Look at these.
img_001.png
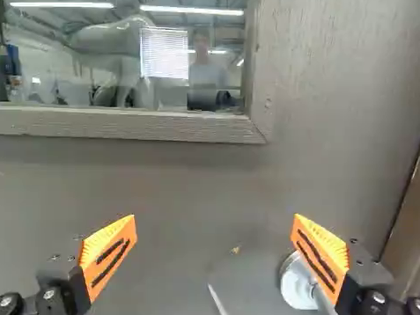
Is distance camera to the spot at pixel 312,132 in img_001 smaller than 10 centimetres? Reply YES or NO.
NO
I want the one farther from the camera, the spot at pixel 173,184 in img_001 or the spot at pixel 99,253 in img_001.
the spot at pixel 173,184 in img_001
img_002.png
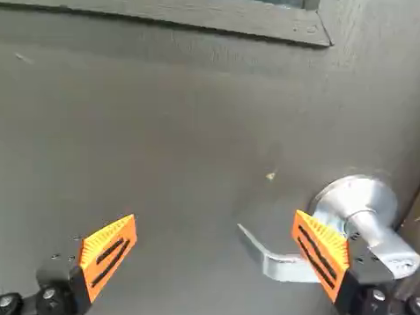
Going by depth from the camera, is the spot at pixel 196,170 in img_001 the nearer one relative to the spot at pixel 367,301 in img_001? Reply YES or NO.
NO
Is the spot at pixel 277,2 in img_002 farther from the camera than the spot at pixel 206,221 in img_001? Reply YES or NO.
NO
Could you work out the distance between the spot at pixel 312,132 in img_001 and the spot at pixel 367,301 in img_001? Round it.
approx. 13 centimetres
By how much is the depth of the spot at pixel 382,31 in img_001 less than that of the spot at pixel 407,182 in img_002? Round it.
3 centimetres
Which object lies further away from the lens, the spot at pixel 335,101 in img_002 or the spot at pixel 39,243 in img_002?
the spot at pixel 39,243 in img_002
